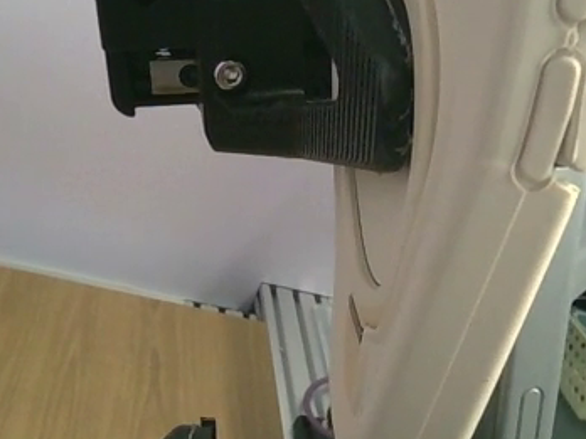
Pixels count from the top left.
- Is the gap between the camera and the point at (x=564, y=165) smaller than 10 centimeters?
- Yes
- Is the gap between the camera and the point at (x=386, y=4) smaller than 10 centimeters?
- Yes
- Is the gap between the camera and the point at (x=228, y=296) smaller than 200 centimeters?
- Yes
